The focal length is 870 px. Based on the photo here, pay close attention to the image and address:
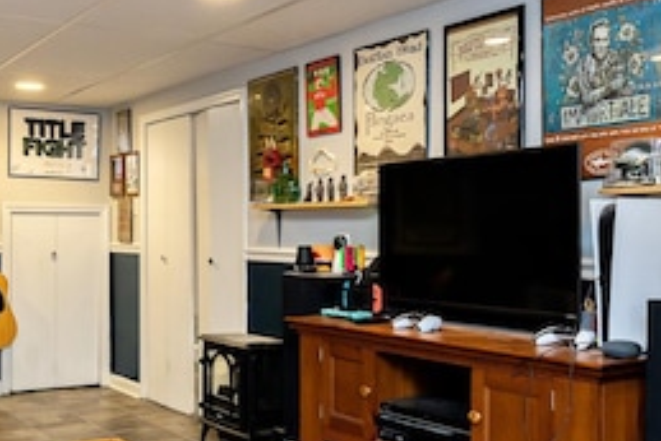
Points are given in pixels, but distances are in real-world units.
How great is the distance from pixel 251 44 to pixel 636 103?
2.29 m

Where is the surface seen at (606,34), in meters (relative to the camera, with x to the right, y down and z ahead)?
(0.97, -0.66, 3.10)

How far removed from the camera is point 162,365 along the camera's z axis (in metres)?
6.22

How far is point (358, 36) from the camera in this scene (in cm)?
427

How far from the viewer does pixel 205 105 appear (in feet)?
18.3

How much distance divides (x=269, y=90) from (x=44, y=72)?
5.08 feet

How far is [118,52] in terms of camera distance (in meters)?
4.82

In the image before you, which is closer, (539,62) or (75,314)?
(539,62)

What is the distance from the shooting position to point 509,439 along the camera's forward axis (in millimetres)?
2748

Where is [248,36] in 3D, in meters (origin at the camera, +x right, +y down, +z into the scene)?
(-0.43, -0.95, 4.47)

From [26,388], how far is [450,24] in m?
4.64

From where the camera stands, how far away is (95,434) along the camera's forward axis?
5.29 metres

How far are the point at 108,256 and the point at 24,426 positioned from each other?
1871mm

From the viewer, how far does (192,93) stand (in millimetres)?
5774

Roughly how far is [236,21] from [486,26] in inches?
48.8

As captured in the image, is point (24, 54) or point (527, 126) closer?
point (527, 126)

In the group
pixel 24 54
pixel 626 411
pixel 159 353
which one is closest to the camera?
pixel 626 411

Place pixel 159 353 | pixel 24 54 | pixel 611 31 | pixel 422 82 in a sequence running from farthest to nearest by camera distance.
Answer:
pixel 159 353, pixel 24 54, pixel 422 82, pixel 611 31

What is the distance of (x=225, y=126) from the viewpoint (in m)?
5.41

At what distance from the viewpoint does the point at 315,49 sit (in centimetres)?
458

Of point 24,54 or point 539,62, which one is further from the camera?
point 24,54

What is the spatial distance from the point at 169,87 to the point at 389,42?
2.44 m

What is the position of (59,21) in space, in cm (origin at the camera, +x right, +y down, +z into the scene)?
(-130, -95, 411)
